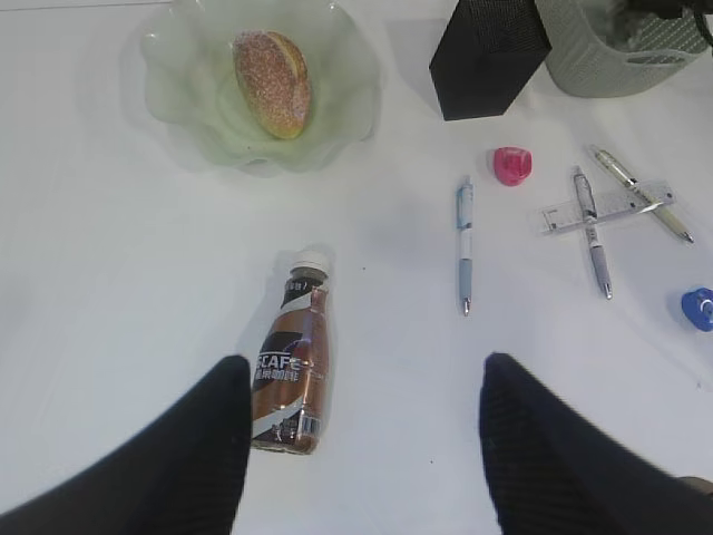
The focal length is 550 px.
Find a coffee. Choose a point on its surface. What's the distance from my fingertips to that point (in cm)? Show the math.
Where the fingertips would meet: pixel (367, 393), depth ≈ 12.0 cm
Coffee: pixel (292, 373), depth ≈ 41.8 cm
Forward = object depth - fingertip depth = 41.8 - 12.0 = 29.8 cm
Right of the fingertips ≈ -5.2 cm
Down from the fingertips ≈ 6.3 cm
Distance = sqrt(forward^2 + right^2 + down^2) = sqrt(29.8^2 + (-5.2)^2 + 6.3^2) = 30.9 cm
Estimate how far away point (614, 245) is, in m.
0.578
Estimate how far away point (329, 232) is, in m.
0.525
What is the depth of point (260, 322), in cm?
48.3
